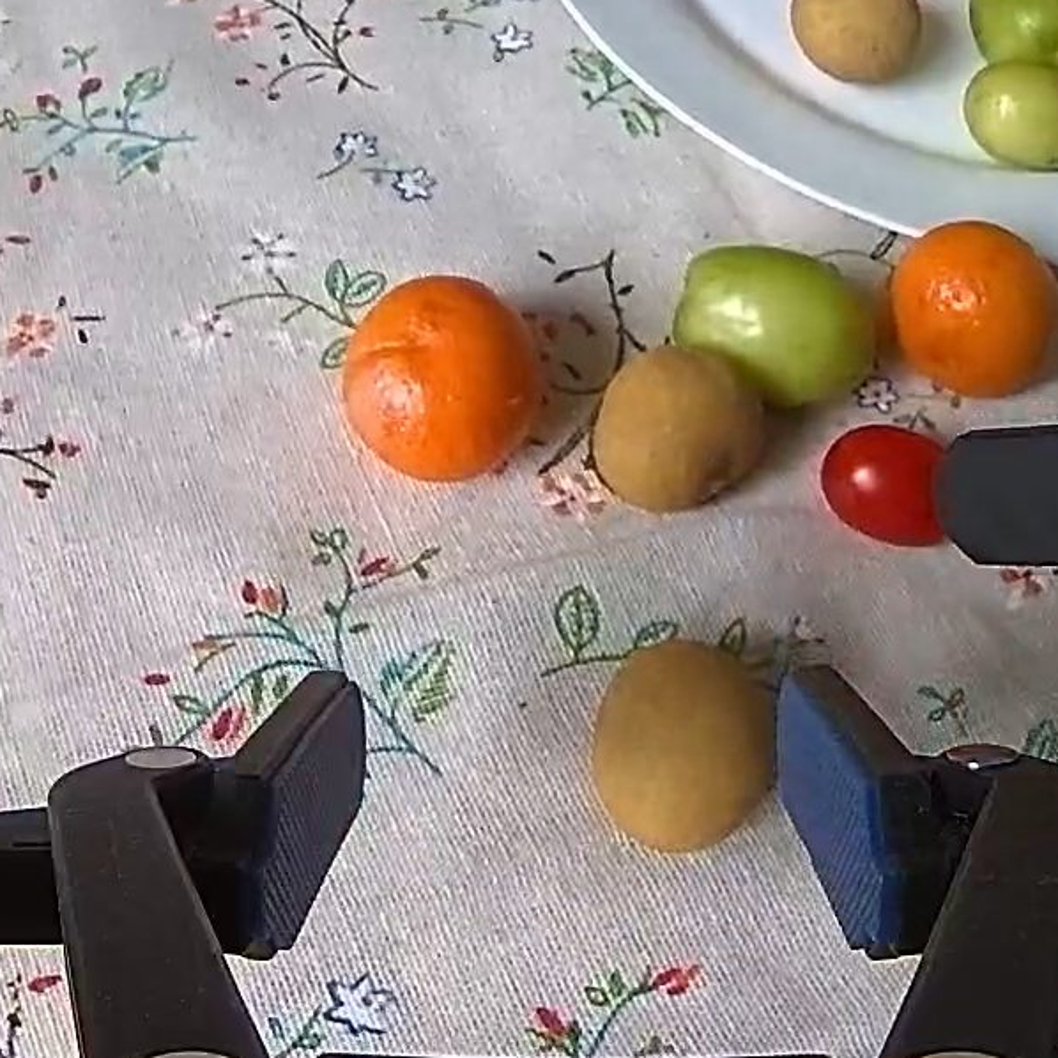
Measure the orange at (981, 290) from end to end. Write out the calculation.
True size ≈ 3.0 cm
Endpoints: (936, 381), (1010, 233)
Size in the image = √((1010 − 936)² + (381 − 233)²) = 165 px
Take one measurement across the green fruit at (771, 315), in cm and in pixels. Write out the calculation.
True size ≈ 3.6 cm
Endpoints: (690, 264), (866, 375)
Size in the image = √((866 − 690)² + (375 − 264)²) = 208 px
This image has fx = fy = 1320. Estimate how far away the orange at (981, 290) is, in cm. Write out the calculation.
Depth = focal length × true size ÷ size in the image = 1320 × 3.0 ÷ 165 = 24.0 cm
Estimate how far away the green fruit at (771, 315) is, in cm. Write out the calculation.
Depth = focal length × true size ÷ size in the image = 1320 × 3.6 ÷ 208 = 22.8 cm
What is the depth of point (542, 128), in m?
0.266
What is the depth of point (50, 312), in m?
0.225
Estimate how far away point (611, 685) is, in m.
0.183
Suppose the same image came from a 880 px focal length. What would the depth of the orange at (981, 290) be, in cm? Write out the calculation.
Depth = focal length × true size ÷ size in the image = 880 × 3.0 ÷ 165 = 16.0 cm
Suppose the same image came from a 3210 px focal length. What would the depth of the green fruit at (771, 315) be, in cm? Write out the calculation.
Depth = focal length × true size ÷ size in the image = 3210 × 3.6 ÷ 208 = 55.6 cm
